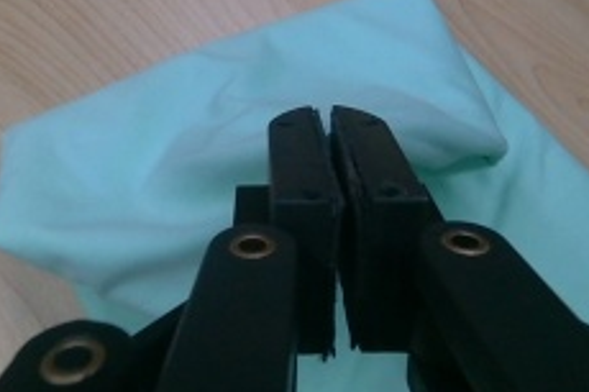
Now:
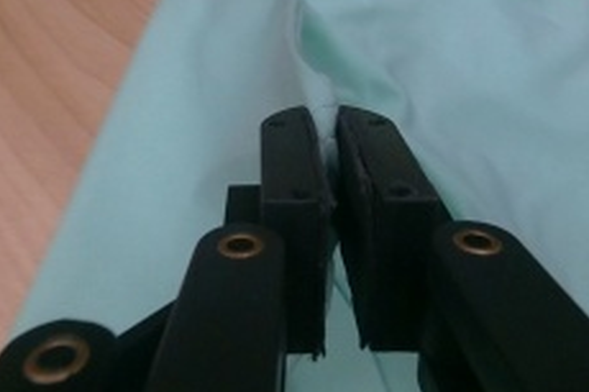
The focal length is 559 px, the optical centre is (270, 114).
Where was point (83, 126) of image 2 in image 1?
out of view
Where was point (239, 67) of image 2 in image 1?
[49, 44]
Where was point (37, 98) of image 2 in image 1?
out of view
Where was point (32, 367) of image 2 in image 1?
on the gripper
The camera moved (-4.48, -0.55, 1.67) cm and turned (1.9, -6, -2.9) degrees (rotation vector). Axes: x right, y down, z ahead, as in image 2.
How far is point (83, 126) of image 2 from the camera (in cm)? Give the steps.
Same point in image 1: out of view, so can't triangulate
Depth ~ 17.8 cm
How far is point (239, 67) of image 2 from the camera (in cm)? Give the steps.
Same point in image 1: (49, 44)
Lens distortion: small
With the camera's turn undone = (49, 44) rotated by (-1.9, 6, 2.9) degrees = (118, 56)
Shift in x = 118 - 239 = -121 px
Pixels from centre = 118 - 270 = -152 px
Depth = (focal length * move right - pixels from centre * move ahead) / shift = (559 * (-4.48) - (-152) * 1.67) / (-121) = (-2504.32 - (-253.84)) / (-121) = -2250.48 / (-121) = 18.6 cm
